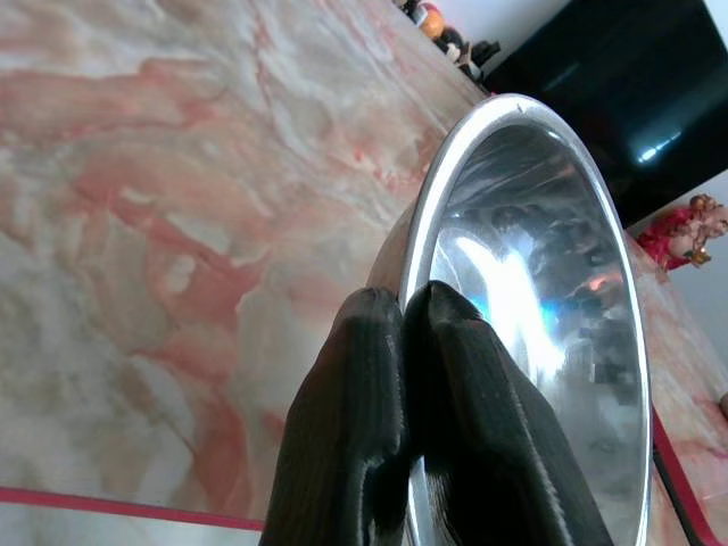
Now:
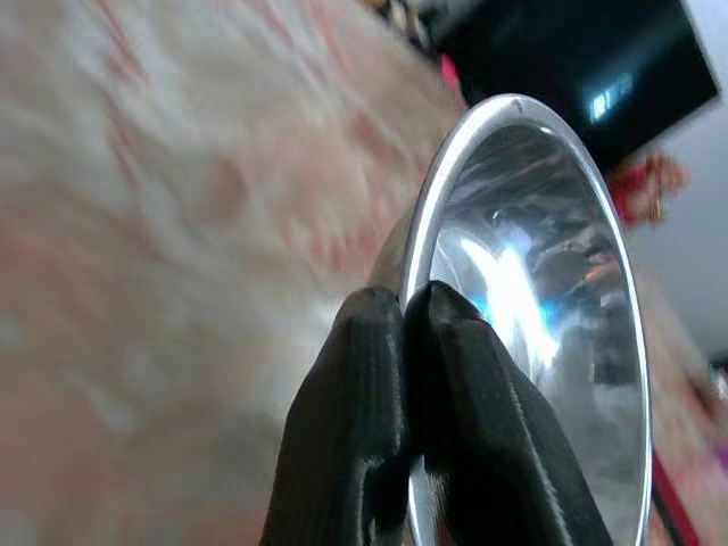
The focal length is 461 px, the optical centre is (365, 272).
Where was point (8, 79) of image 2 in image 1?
[207, 32]
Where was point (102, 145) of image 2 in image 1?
[252, 77]
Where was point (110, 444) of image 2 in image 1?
[257, 216]
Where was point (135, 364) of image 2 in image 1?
[269, 187]
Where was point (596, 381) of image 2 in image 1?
moved
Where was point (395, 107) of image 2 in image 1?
[444, 109]
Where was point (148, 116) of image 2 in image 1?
[276, 69]
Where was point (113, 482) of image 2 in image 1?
[259, 232]
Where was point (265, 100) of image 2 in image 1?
[347, 79]
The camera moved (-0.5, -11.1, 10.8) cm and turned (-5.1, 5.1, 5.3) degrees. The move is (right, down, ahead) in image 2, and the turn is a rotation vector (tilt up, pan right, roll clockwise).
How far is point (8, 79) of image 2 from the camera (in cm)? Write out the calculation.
In image 1: (207, 32)
Lens distortion: small
Corrected for the turn = (207, 32) rotated by (5.1, -5.1, -5.3) degrees = (124, -14)
Shift in x = 124 − 8 = 116 px
Pixels from centre = 124 − 365 = -241 px
Depth = (focal length × move right − pixels from centre × move ahead) ÷ shift = (461 × (-0.5) − (-241) × 10.8) ÷ 116 = (-230.5 − (-2602.8)) ÷ 116 = 2372.3 ÷ 116 = 20.5 cm
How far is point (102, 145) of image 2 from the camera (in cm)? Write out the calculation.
In image 1: (252, 77)
Lens distortion: small
Corrected for the turn = (252, 77) rotated by (5.1, -5.1, -5.3) degrees = (180, 34)
Shift in y = 34 − 145 = -111 px
Pixels from centre = 34 − 272 = -238 px
Depth = (focal length × move down − pixels from centre × move ahead) ÷ shift = (461 × (-11.1) − (-238) × 10.8) ÷ (-111) = (-5117.1 − (-2570.4)) ÷ (-111) = -2546.7 ÷ (-111) = 22.9 cm
